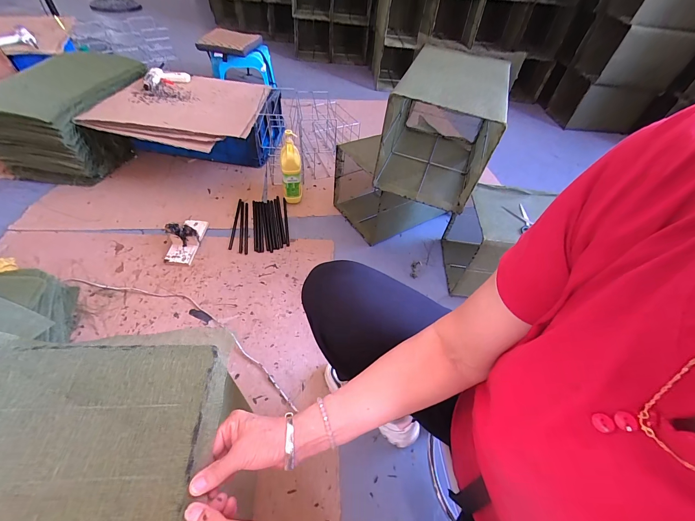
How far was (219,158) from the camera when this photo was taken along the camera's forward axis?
1299 mm

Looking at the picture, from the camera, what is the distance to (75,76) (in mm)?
1079

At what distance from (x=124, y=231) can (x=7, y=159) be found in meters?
0.580

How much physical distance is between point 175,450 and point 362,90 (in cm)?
227.0

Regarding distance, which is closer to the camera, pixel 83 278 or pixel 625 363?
pixel 625 363

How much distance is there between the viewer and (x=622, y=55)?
1.490 meters

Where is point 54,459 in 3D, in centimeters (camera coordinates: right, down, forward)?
(-29.5, 20.1, 30.1)

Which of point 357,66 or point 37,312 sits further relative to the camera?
point 357,66

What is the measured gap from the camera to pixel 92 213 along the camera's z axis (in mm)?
1084

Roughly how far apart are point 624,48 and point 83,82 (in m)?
2.385

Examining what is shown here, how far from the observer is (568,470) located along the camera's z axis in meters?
0.203

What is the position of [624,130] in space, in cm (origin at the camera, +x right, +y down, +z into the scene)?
(164.3, -76.9, 177.2)

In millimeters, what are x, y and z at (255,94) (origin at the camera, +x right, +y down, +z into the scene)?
(-383, -691, 1242)

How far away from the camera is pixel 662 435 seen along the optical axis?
171 millimetres

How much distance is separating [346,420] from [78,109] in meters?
1.396

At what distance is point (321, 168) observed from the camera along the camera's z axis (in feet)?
4.478

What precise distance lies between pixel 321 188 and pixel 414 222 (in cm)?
41.5

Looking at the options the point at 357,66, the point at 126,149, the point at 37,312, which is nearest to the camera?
the point at 37,312

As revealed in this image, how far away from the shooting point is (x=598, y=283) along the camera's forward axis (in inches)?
8.19

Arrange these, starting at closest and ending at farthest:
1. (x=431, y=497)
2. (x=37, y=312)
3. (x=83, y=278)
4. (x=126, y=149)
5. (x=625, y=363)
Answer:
(x=625, y=363) < (x=431, y=497) < (x=37, y=312) < (x=83, y=278) < (x=126, y=149)

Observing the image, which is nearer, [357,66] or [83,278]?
[83,278]

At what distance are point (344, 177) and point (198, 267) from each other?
2.024ft

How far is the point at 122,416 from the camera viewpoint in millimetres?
331
